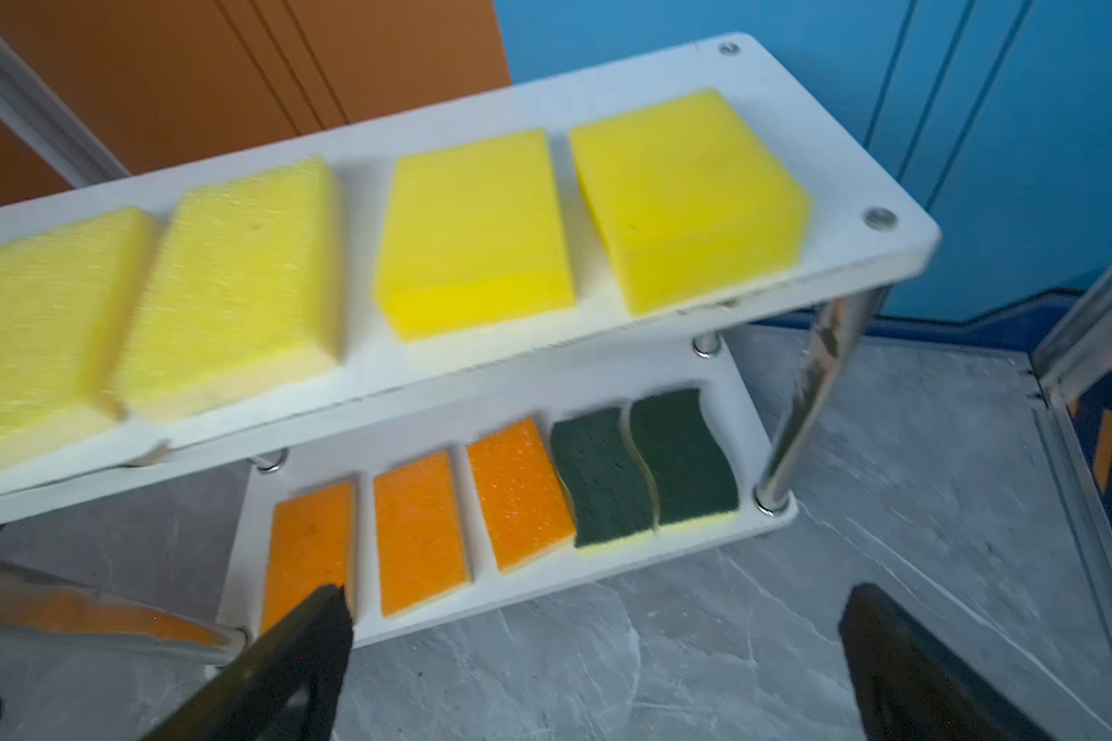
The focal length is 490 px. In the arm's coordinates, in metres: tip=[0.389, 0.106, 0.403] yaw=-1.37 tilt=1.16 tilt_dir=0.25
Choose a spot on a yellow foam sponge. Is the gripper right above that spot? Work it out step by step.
Yellow foam sponge: at (699, 205)
Spot straight below the gripper: (657, 731)
Error right in the image: about 0.031 m
Error up in the image: about 0.121 m
Image right, in the arm's axes = (cos(yaw), sin(yaw)) = (cos(-1.37), sin(-1.37)) = (0.199, -0.980)
Image up, in the arm's axes = (-sin(yaw), cos(yaw)) = (0.980, 0.199)
Move = error right * image right + error up * image up = 0.031 * (0.199, -0.980) + 0.121 * (0.980, 0.199) = (0.125, -0.006) m
New position = tip + move = (0.389, 0.106) + (0.125, -0.006) = (0.514, 0.100) m
Length of the move = sqrt(0.125^2 + (-0.006)^2) = 0.125 m
Lined up (within 0.02 m)? 0.125 >= 0.02, so no
